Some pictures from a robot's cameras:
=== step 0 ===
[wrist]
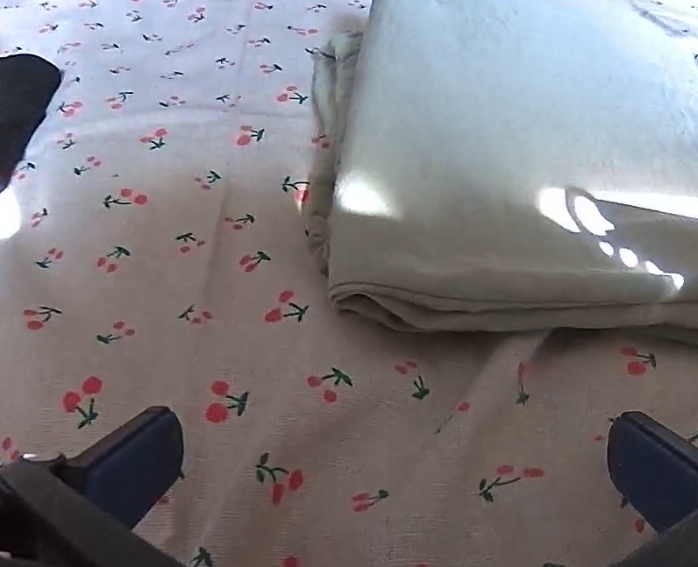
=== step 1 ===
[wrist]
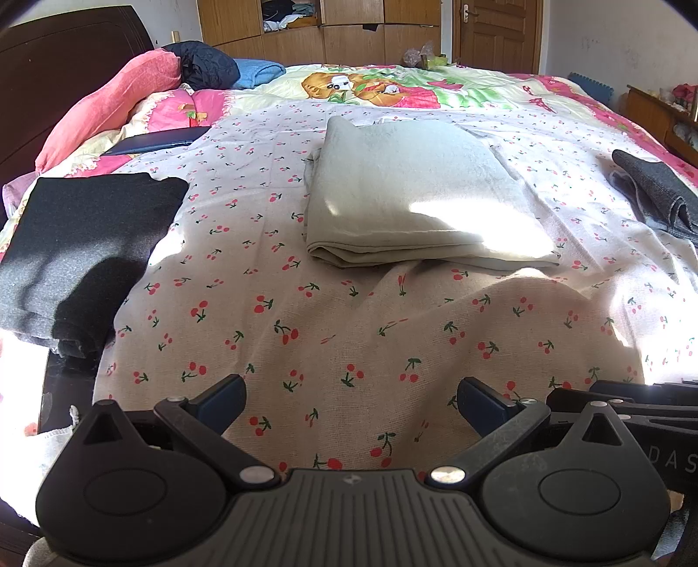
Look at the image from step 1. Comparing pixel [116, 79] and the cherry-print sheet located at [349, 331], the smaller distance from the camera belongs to the cherry-print sheet located at [349, 331].
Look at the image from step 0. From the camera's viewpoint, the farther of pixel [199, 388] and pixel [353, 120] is pixel [353, 120].
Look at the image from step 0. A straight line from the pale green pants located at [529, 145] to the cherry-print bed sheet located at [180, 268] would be 145mm long.
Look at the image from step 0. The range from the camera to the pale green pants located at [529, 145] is 252mm.
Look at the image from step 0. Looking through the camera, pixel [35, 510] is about 77mm away.
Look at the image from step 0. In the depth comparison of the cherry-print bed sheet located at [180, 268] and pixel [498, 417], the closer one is pixel [498, 417].
